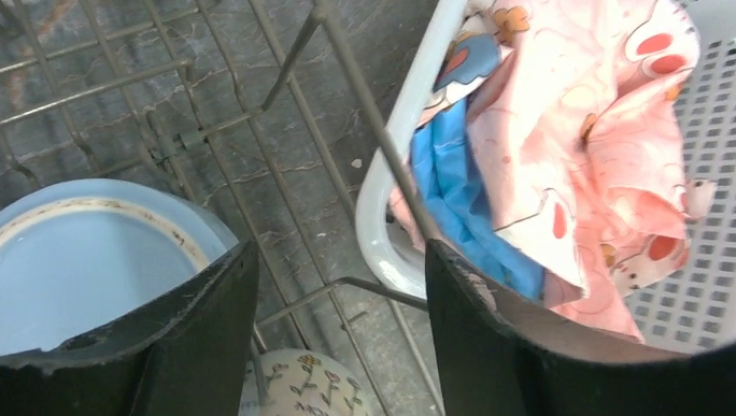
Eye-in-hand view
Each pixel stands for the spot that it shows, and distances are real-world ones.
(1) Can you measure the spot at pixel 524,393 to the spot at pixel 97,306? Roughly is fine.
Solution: Roughly 14 cm.
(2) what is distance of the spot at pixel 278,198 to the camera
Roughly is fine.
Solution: Roughly 30 cm.
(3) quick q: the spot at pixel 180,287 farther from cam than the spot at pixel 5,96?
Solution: No.
